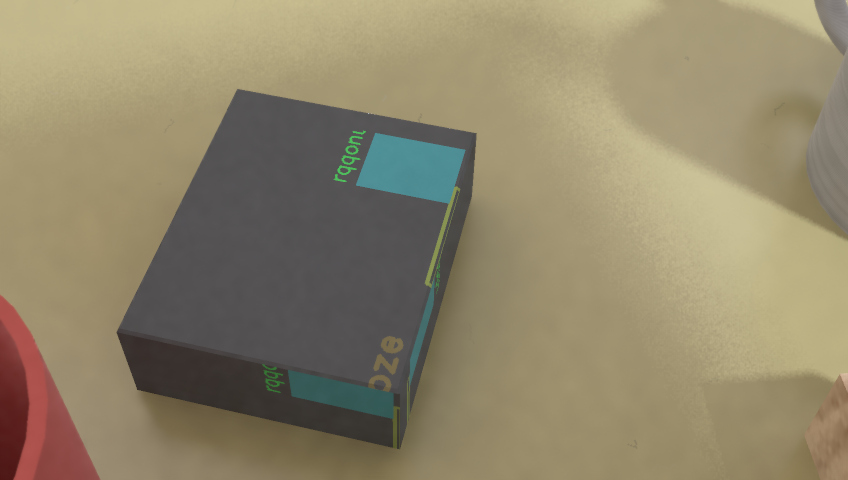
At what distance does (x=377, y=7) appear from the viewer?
412 millimetres

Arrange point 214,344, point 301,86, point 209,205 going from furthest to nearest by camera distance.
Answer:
point 301,86 → point 209,205 → point 214,344

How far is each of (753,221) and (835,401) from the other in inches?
3.25

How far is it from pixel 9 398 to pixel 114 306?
0.09m

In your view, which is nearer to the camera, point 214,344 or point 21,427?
point 21,427

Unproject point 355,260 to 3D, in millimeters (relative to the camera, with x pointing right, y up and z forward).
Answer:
(-19, -6, 300)

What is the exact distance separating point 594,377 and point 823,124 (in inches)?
4.51

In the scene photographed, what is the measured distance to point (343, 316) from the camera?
28.9cm

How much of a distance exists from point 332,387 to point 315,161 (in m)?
0.07

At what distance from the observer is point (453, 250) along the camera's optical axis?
33.2 centimetres

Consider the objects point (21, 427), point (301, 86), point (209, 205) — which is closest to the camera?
point (21, 427)

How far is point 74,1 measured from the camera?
0.41 metres

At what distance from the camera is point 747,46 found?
401mm

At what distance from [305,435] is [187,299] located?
1.93 inches

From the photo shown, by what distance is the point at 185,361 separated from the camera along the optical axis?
289 millimetres

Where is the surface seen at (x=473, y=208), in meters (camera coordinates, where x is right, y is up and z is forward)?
(0.016, 0.010, 0.352)

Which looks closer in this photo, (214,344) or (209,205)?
(214,344)

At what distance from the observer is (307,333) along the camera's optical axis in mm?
285

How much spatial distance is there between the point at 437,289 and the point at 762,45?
17.2cm

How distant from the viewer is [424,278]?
297mm

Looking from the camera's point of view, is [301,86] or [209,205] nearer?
[209,205]

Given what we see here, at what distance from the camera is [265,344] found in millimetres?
283

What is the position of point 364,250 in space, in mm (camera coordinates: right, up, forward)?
(-16, -3, 302)
